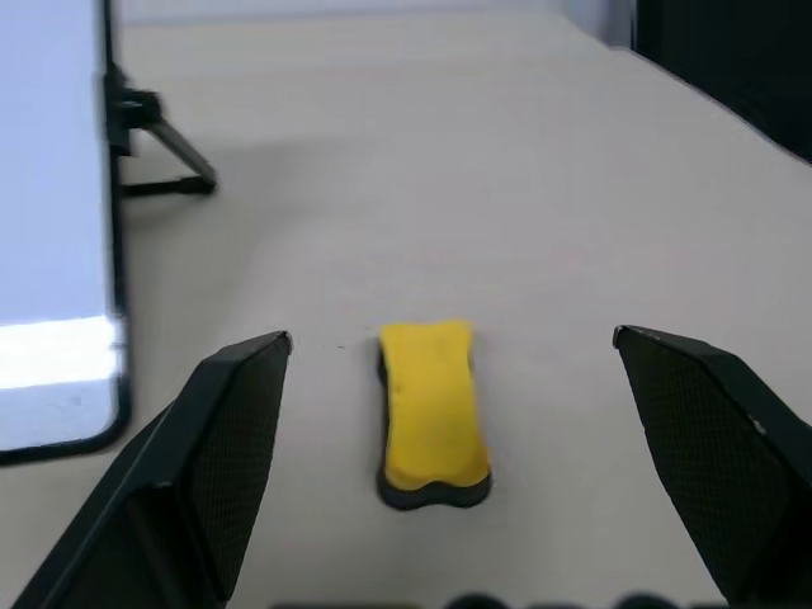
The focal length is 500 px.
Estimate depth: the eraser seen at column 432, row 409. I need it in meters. 0.182 meters, roughly.
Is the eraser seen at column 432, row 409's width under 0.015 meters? no
